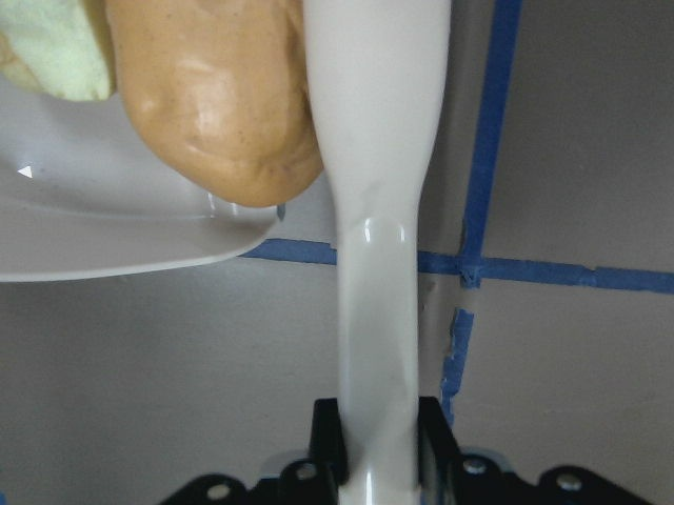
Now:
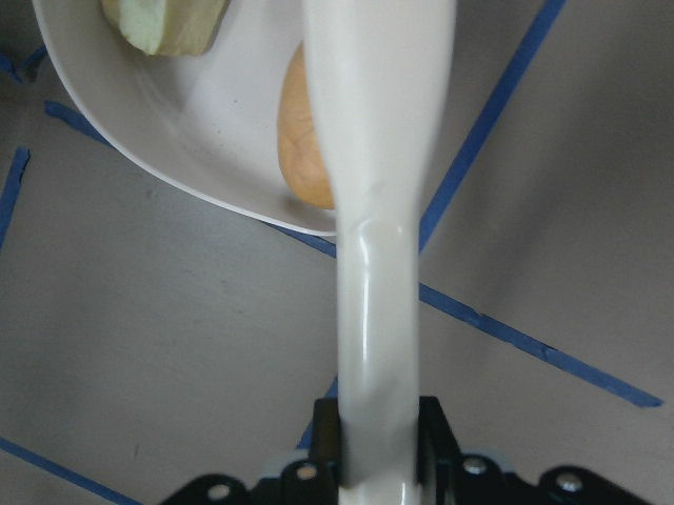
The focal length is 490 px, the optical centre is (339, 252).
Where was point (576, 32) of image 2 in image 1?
out of view
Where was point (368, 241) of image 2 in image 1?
moved
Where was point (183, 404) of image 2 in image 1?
out of view
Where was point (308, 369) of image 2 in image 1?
hidden
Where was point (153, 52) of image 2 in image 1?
moved
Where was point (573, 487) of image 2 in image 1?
on the gripper
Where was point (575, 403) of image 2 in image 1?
out of view
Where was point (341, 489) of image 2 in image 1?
moved
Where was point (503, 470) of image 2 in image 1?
on the gripper
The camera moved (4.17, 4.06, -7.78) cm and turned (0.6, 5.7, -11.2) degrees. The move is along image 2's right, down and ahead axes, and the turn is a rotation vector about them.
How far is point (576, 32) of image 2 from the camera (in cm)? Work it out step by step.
Same point in image 1: out of view, so can't triangulate
Estimated depth: about 26.6 cm
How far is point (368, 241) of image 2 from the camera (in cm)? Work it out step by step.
Same point in image 1: it moved, so can't triangulate
Estimated depth: about 13.4 cm
